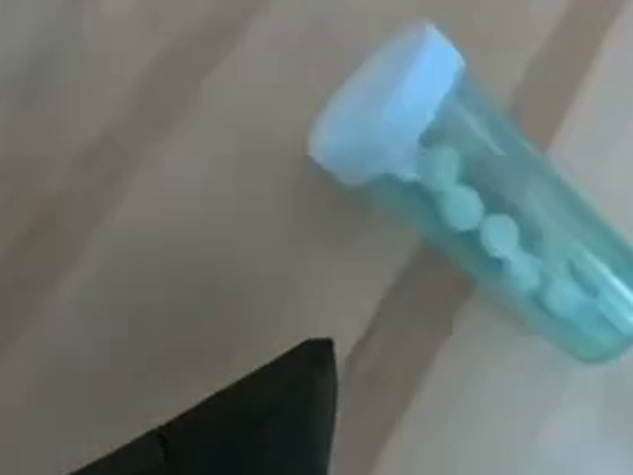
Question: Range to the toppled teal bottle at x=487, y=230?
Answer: 11.1 cm

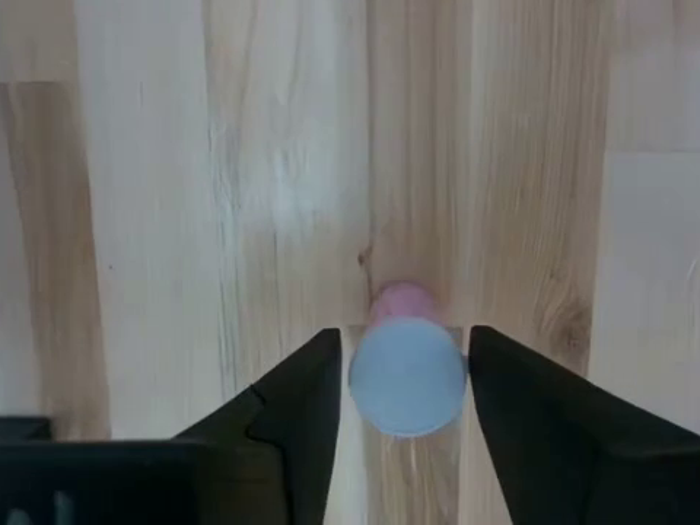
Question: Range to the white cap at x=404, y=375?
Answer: 10.2 cm

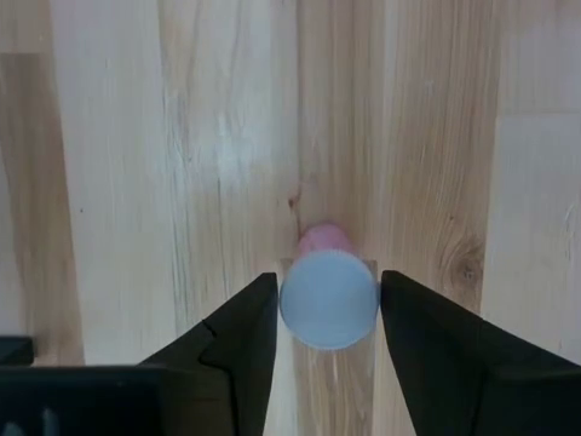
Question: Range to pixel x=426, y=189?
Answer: 15.6 cm

